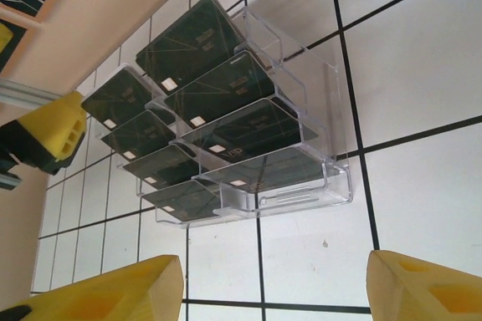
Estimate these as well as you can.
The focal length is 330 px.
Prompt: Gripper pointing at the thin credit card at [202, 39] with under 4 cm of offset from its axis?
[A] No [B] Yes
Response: A

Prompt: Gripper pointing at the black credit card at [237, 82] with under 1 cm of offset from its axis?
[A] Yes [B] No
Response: B

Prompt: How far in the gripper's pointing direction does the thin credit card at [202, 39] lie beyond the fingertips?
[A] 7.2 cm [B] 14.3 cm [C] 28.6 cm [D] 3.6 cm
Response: B

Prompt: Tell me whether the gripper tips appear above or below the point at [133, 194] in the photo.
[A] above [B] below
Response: B

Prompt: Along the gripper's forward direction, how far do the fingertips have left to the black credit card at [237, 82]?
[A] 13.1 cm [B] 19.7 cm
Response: A

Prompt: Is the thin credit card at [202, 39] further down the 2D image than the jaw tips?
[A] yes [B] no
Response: B

